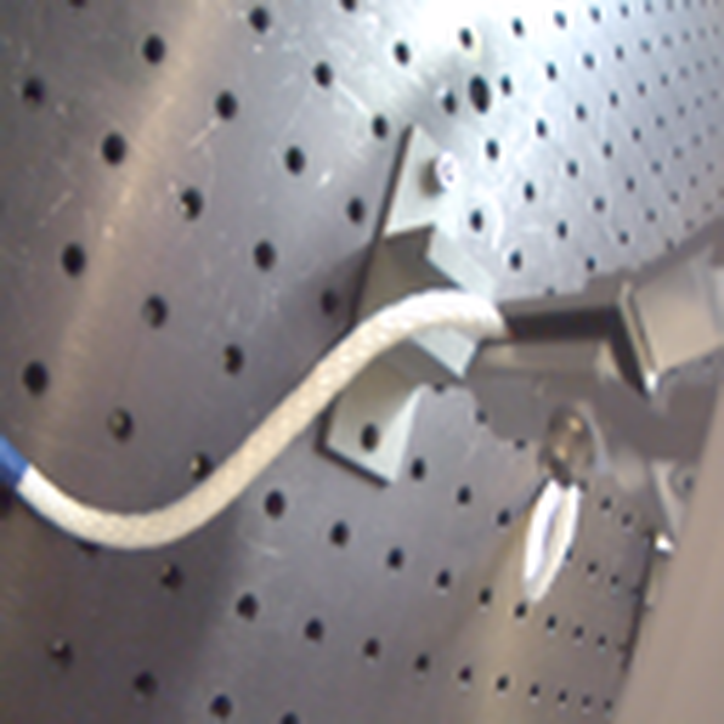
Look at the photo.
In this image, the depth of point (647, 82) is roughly 12.1 in.
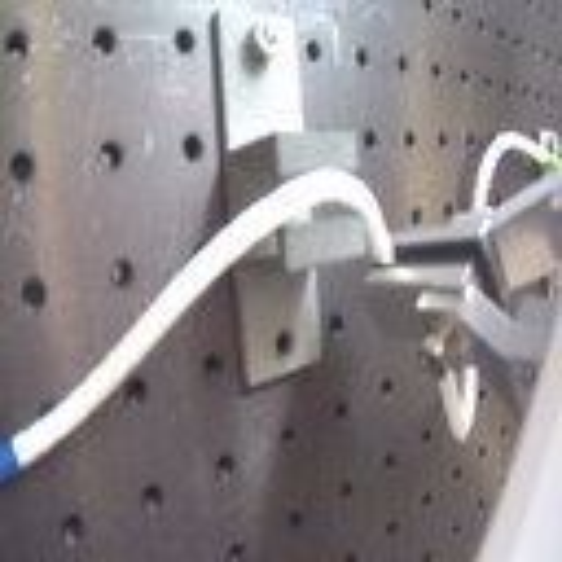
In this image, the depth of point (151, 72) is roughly 4.9 in.
